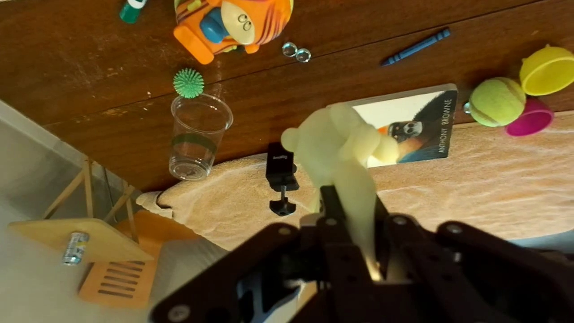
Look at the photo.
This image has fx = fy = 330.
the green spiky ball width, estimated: 0.040 meters
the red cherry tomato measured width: not in the image
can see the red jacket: 0
